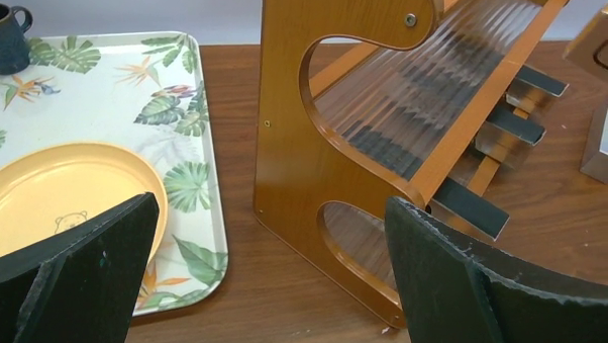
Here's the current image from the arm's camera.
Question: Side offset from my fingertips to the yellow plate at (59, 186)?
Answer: I'd say 9.6 inches to the left.

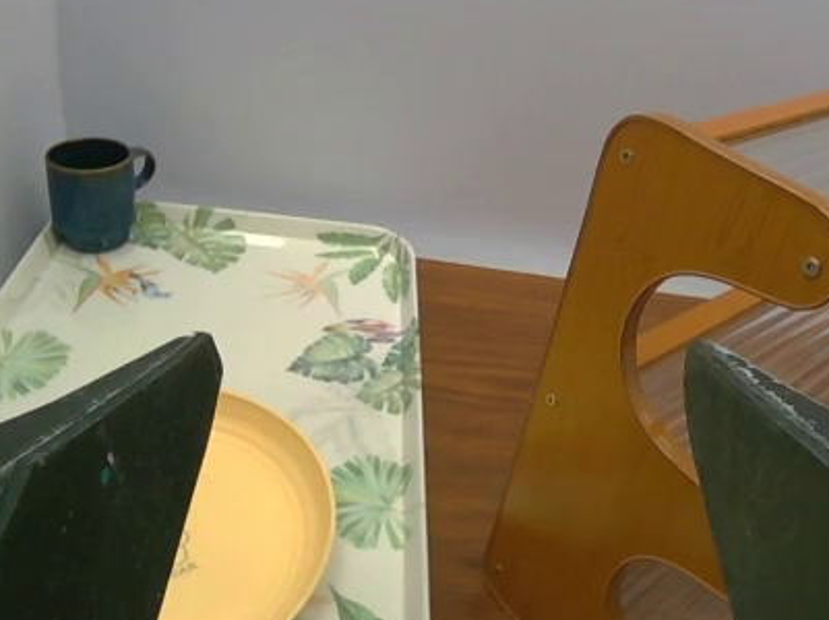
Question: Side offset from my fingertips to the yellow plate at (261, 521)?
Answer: I'd say 4.9 inches to the left.

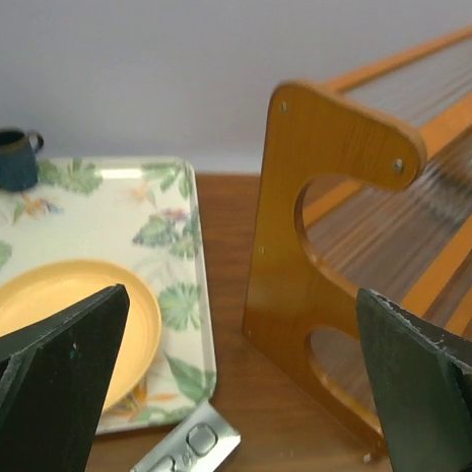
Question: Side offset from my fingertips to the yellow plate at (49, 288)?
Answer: I'd say 9.4 inches to the left.

